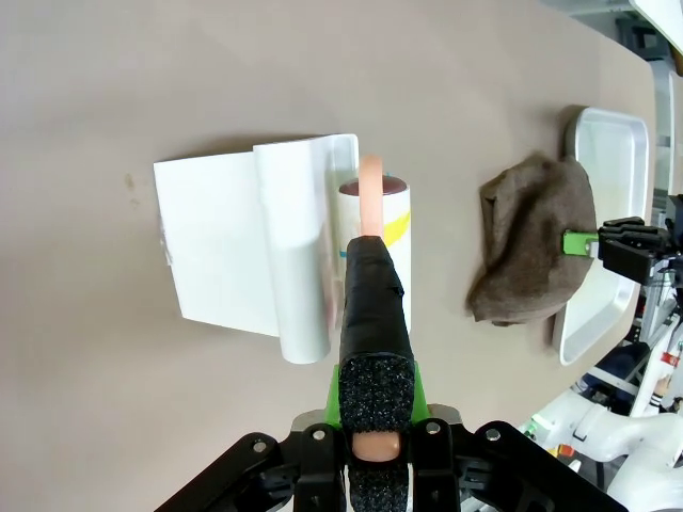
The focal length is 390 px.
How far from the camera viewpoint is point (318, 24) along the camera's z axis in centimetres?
23.4

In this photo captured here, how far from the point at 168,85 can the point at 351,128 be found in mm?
131

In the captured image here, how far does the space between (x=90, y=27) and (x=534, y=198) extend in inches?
15.78

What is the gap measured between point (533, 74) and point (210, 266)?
373mm

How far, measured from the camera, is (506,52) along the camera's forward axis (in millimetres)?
323

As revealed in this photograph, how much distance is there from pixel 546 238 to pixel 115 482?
45.4 centimetres

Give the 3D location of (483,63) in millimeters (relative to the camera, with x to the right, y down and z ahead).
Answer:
(132, -185, 311)

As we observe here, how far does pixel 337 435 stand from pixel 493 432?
0.140 feet

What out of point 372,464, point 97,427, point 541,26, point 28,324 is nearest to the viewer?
point 372,464

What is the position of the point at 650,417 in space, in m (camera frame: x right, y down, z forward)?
(0.677, 0.341, 0.604)

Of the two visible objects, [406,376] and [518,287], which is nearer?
[406,376]

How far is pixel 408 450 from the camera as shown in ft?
0.305

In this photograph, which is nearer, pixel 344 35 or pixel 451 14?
pixel 344 35

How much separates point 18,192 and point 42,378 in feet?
0.411

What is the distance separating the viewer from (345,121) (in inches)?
10.39

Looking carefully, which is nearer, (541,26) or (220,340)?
(220,340)

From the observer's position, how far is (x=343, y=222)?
0.188 m

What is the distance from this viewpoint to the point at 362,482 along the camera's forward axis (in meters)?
0.091

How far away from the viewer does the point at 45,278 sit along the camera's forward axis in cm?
19.2

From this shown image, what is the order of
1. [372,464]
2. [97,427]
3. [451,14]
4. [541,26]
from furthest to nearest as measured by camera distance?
[541,26]
[451,14]
[97,427]
[372,464]

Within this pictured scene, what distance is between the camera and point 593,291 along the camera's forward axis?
532mm

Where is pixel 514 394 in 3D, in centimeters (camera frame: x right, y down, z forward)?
(24.1, 18.3, 48.0)

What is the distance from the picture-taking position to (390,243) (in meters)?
0.195
